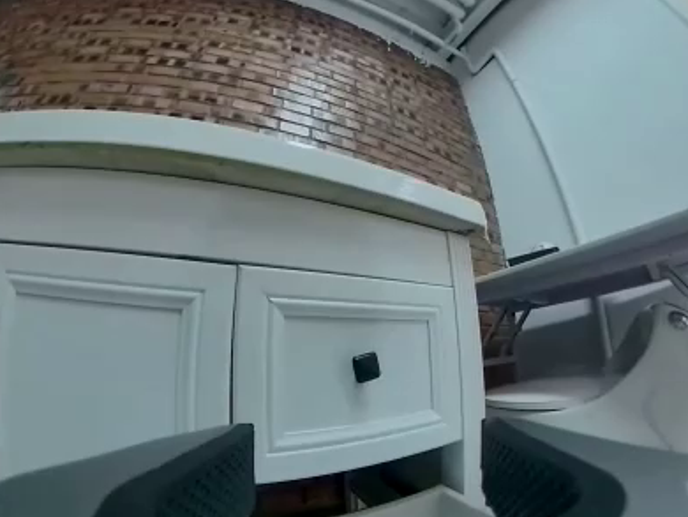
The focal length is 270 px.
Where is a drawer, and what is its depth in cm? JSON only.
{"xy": [300, 334], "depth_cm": 27.5}
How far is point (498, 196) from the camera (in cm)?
123.0
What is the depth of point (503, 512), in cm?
6.3
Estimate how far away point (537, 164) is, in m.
1.048
